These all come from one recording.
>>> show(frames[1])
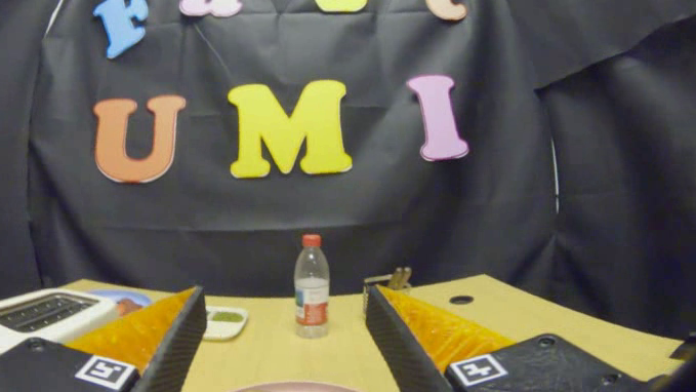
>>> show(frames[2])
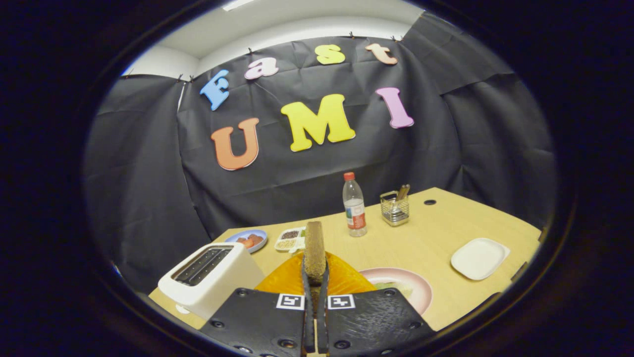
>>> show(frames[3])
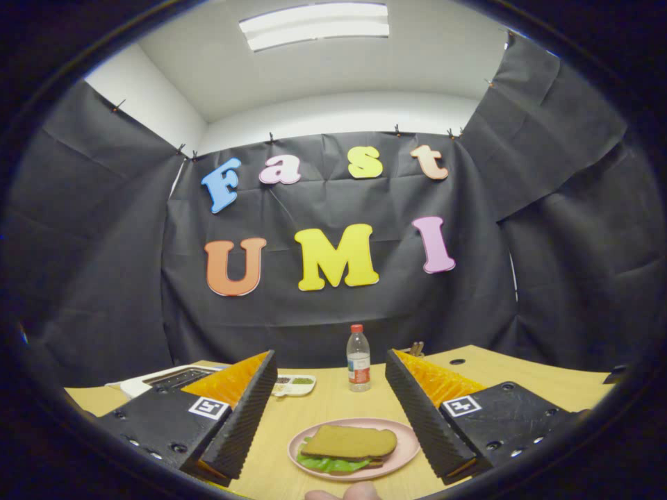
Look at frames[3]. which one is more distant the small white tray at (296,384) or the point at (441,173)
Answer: the point at (441,173)
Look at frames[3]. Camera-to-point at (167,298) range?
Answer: 83 cm
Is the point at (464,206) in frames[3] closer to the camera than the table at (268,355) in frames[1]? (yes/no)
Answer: no
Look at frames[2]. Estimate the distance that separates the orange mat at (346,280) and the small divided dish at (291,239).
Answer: 49 cm
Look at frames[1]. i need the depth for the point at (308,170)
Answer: 96 cm
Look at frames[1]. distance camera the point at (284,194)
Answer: 94 cm
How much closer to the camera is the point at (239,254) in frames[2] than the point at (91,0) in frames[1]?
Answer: 54 cm
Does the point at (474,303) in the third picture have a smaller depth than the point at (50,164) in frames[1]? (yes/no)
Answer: no
